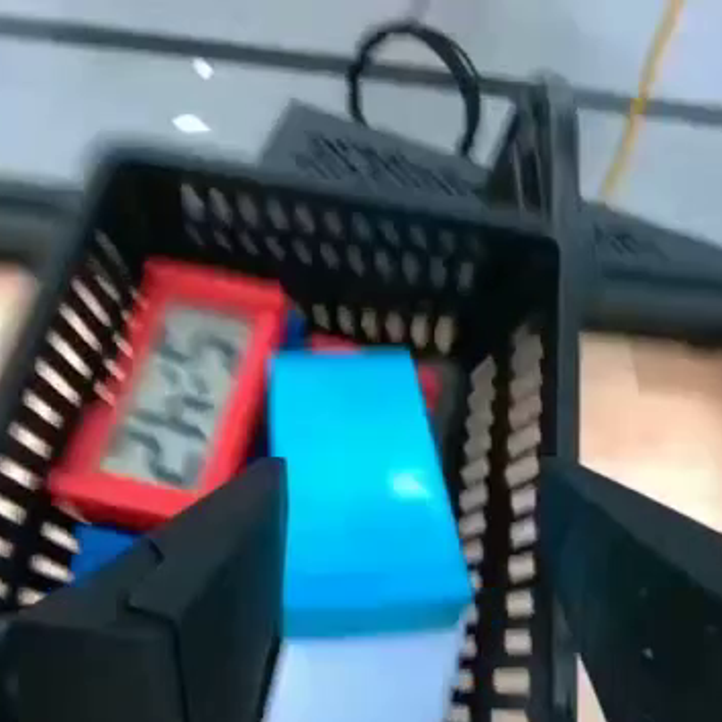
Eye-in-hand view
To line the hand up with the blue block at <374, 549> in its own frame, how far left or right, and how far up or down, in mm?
left: 5 millimetres, then down: 28 millimetres
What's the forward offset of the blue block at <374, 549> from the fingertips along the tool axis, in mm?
21 millimetres
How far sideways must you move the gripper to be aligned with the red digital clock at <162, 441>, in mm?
left: 51 millimetres
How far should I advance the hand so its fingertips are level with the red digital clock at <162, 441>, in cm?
3.6 centimetres
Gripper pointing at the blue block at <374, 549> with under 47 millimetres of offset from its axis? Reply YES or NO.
YES
